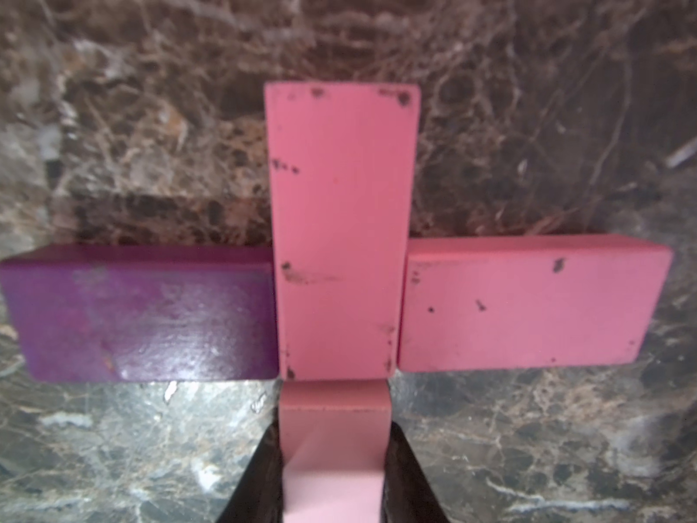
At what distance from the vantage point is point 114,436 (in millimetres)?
89

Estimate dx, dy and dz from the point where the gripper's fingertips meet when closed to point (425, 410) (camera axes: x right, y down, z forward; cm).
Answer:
(3.1, -0.7, 0.4)

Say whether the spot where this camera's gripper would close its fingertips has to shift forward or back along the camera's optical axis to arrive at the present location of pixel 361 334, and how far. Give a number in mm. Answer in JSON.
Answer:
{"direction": "back", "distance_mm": 24}

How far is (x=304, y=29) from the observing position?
6.3 cm

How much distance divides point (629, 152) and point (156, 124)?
115 millimetres

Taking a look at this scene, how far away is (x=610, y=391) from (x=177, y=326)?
0.439 ft

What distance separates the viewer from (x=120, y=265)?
0.060m

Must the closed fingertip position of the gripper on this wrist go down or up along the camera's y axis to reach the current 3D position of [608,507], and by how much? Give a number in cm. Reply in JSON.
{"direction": "down", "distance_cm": 3.7}

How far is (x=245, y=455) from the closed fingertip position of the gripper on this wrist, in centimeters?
3.1

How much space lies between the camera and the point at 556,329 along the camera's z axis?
0.246 feet

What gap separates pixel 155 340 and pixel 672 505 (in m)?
0.196

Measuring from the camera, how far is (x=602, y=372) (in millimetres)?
99

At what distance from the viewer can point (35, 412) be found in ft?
0.274

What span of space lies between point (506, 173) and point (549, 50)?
25 millimetres

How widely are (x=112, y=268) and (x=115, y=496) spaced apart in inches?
3.55

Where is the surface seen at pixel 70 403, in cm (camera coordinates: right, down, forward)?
(-8.6, 4.1, 8.4)

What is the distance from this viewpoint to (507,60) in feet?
0.228

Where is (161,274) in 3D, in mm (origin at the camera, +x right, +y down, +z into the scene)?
(-41, 3, 61)

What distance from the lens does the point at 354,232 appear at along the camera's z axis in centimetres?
6.2

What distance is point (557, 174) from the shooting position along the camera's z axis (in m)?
0.079

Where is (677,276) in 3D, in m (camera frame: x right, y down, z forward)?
(0.095, 0.004, 0.091)
